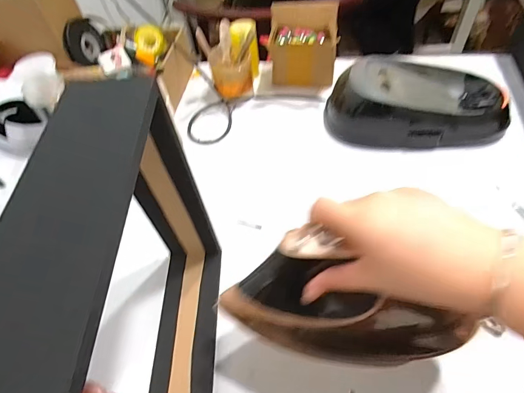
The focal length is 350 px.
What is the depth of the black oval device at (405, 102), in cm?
61.9
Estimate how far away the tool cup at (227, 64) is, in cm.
70.4
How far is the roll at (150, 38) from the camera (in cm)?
68.7
